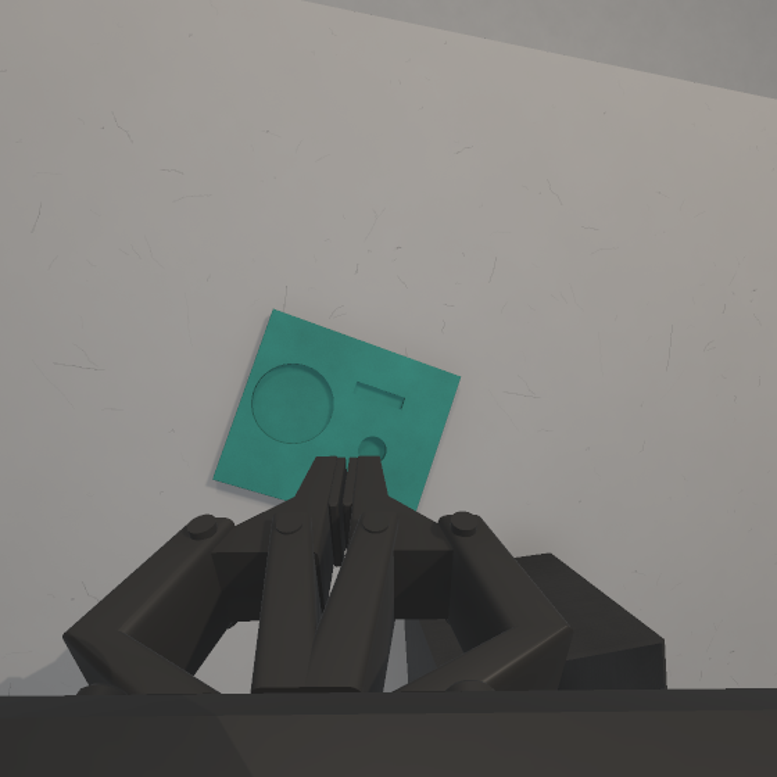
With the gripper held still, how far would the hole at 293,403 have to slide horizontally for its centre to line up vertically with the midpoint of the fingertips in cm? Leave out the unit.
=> 3.1
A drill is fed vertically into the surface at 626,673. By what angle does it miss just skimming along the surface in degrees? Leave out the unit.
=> 0
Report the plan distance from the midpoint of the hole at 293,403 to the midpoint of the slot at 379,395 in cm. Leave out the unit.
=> 5.9
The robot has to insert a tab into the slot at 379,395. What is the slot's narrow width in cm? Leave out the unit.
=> 0.9
